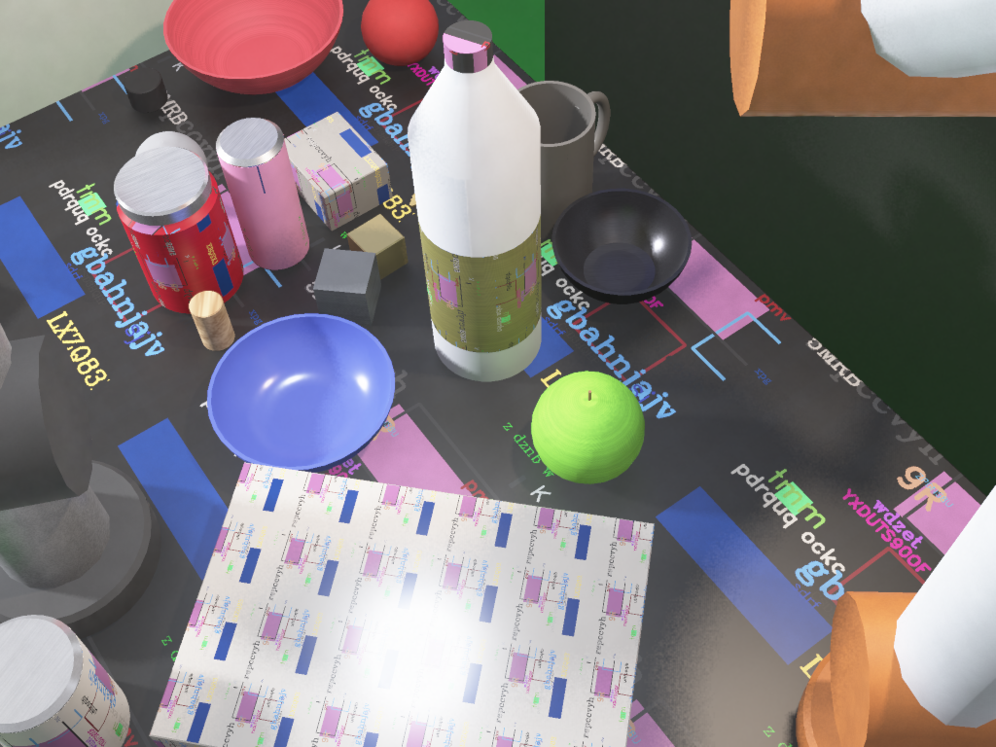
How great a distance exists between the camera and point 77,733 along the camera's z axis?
751mm

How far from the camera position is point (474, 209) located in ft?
2.63

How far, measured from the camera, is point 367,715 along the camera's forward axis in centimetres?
76.3

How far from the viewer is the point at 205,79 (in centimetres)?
111.3

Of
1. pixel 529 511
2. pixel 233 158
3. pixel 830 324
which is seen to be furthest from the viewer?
pixel 830 324

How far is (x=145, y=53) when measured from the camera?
1360 mm

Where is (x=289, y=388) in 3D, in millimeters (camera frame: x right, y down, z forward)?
(-166, 12, 967)

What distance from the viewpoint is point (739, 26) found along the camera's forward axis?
491 mm

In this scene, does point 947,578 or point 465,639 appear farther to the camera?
point 465,639

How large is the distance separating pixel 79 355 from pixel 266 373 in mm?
164

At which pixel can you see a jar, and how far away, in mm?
(178, 227), 929 mm

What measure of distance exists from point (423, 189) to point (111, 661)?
0.39 meters

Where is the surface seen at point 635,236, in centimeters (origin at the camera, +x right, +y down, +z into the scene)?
(11.8, -11.7, 103.8)

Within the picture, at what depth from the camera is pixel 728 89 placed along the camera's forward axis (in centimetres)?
128.0

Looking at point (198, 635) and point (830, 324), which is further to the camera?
point (830, 324)

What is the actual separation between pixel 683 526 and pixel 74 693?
1.413 ft

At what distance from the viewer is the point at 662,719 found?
81.2cm

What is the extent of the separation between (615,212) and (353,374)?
0.869ft

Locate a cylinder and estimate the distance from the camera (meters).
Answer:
(145, 89), 1.137 meters
